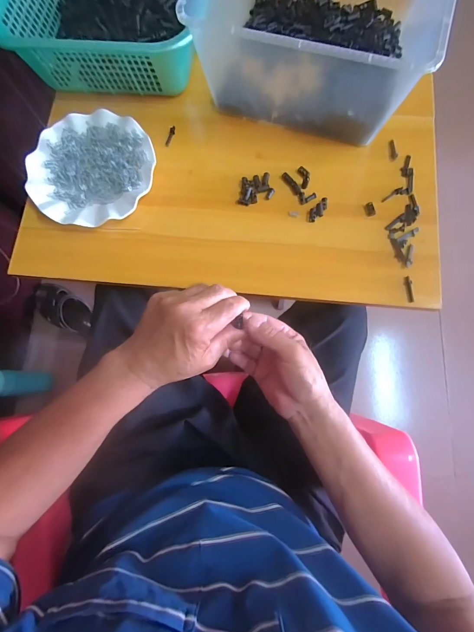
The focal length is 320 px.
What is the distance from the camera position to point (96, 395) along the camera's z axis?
12.21 inches

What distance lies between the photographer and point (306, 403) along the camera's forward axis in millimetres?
329

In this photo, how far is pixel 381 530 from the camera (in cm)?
31.9

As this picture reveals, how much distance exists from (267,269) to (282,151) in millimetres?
183

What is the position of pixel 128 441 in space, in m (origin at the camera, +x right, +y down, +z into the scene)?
(-0.147, 0.172, 0.434)

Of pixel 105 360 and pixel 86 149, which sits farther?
pixel 86 149

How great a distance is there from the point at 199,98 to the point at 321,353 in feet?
1.446

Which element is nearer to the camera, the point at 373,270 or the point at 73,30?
the point at 373,270

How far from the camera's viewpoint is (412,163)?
1.510 feet

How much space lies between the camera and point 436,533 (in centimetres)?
31.5

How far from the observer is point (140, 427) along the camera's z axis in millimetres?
437

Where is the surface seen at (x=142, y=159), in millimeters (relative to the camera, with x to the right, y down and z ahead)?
(-136, -226, 460)

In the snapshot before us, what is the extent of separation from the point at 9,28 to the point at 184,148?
29.3cm

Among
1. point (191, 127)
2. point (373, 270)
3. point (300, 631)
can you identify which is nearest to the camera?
point (300, 631)

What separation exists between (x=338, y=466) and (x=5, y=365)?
897 millimetres

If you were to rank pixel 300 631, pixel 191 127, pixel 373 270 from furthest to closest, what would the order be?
pixel 191 127 → pixel 373 270 → pixel 300 631

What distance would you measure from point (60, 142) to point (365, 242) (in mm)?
472

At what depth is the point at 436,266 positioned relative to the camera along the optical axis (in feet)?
1.379

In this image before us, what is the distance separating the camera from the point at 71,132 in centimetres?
47.7

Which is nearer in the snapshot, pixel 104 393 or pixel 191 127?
pixel 104 393

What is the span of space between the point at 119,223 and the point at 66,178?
10.8 cm

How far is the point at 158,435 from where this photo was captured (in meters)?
0.445

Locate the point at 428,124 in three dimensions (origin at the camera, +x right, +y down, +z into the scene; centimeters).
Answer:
(28.5, -28.6, 47.4)
